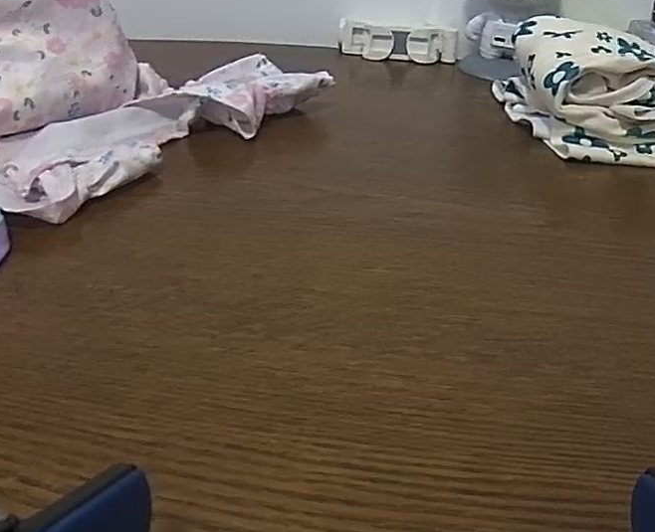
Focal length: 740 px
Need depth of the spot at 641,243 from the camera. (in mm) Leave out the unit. 339
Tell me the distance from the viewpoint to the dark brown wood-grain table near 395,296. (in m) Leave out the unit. 0.289
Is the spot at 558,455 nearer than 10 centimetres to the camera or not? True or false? false
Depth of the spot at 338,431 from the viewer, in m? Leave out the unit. 0.220
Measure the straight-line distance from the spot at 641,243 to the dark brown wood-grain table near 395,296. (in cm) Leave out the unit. 13.7
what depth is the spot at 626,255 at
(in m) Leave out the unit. 0.327
